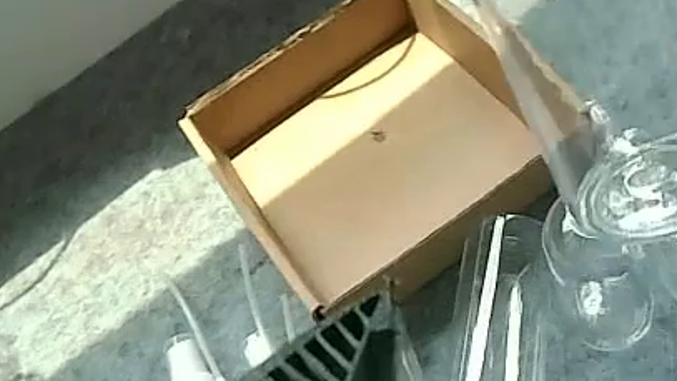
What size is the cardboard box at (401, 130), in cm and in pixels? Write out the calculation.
Actual size ≈ 15.1 cm
Edge pixels: (252, 231), (498, 66)
Size in pixels = √((498 − 252)² + (231 − 66)²) = 296 px
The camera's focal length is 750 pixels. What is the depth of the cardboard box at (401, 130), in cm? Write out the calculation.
Depth = focal length × actual size / size in pixels = 750 × 15.1 / 296 = 38.3 cm
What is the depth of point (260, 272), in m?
0.38
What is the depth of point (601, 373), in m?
0.32
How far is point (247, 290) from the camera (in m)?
0.37
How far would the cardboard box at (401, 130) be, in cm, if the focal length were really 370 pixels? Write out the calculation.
Depth = focal length × actual size / size in pixels = 370 × 15.1 / 296 = 18.9 cm
